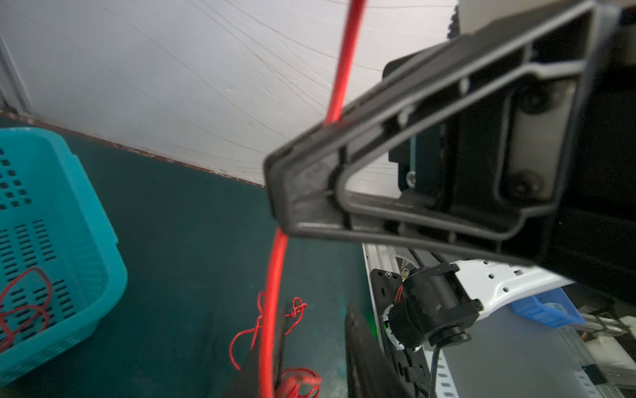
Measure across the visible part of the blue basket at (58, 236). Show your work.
True size ≈ 22.2 cm
Opposite edges: (63, 140), (63, 351)
Apparent size = 351 - 140 = 211 px
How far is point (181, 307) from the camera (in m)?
0.297
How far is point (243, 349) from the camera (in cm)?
29.4
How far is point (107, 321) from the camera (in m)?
0.261
